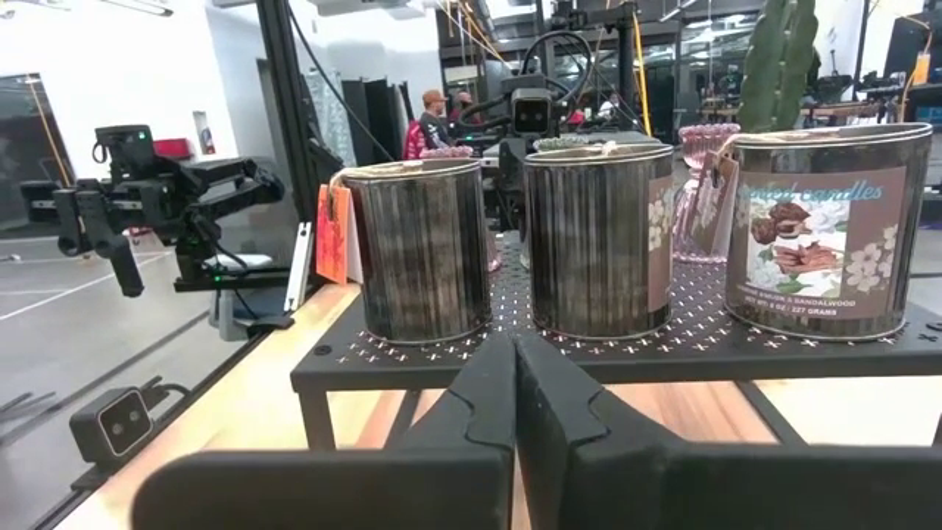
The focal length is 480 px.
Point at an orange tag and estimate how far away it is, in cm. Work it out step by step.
Location: (331, 208)
Endpoints: (330, 278), (335, 187)
Apparent size = √((335 - 330)² + (278 - 187)²) = 91 px
Actual size ≈ 4.9 cm
Depth = focal length × actual size / apparent size = 480 × 4.9 / 91 = 25.8 cm
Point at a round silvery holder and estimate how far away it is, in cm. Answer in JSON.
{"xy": [829, 184], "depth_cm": 19.6}
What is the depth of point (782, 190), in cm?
20.8
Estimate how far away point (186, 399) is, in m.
0.482
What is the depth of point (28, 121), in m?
3.660
